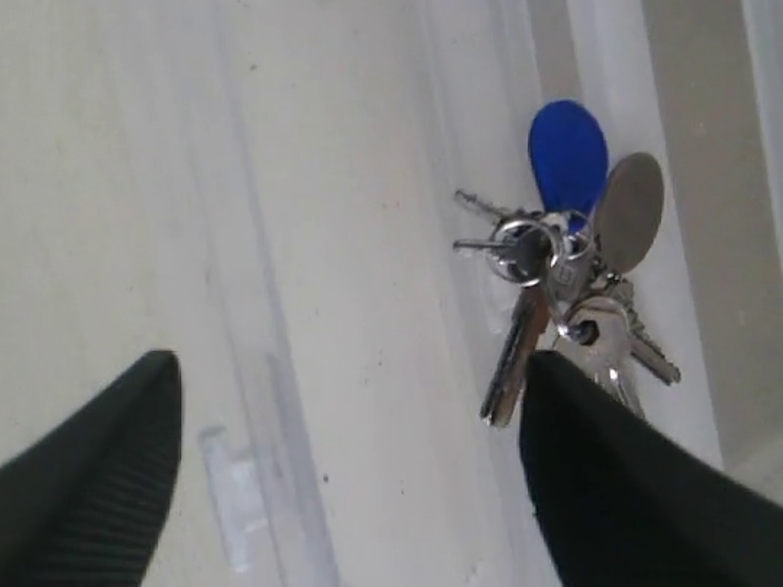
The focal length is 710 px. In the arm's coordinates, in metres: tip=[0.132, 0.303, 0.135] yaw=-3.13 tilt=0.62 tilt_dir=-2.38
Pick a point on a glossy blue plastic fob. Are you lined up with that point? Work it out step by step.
Glossy blue plastic fob: at (569, 152)
Going straight down, the gripper lands at: (160, 314)
Gap right in the picture: about 0.099 m
Gap up in the picture: about 0.055 m
Picture right, in the arm's axes = (cos(yaw), sin(yaw)) = (cos(-3.13), sin(-3.13)) = (-1.000, -0.012)
Picture up, in the arm's axes = (-sin(yaw), cos(yaw)) = (0.012, -1.000)
Move = gap right * picture right + gap up * picture up = 0.099 * (-1.000, -0.012) + 0.055 * (0.012, -1.000) = (-0.098, -0.056) m
New position = tip + move = (0.132, 0.303) + (-0.098, -0.056) = (0.034, 0.247) m
Length of the move = sqrt((-0.098)^2 + (-0.056)^2) = 0.113 m
Lined up (within 0.02 m)? 0.113 >= 0.02, so no
